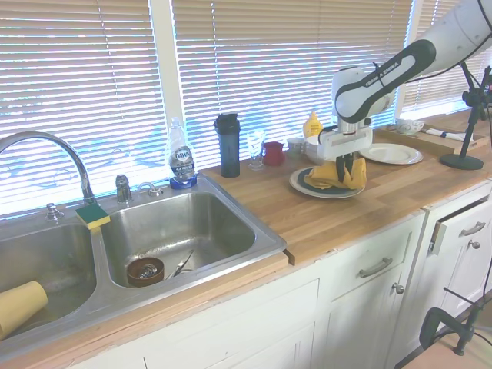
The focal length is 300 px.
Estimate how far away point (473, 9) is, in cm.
56.8
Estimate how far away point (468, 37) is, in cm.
58.9
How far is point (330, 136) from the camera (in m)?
0.91
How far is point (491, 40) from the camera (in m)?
0.58
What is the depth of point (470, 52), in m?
0.61
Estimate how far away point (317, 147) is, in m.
0.93
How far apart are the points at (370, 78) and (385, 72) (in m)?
0.04
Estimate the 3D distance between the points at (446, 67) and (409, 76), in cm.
7.8
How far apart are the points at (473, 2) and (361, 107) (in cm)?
27.4
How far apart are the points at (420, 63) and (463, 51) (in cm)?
7.9
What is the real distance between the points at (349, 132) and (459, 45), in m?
0.35
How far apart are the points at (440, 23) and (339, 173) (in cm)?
49.0
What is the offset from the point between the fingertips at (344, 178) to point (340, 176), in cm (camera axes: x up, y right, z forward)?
0.8, -1.5, -0.5
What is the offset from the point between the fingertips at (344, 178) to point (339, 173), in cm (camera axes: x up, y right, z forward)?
1.8, -1.8, -0.9
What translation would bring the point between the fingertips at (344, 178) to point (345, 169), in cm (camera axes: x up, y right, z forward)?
2.9, -0.3, -2.6
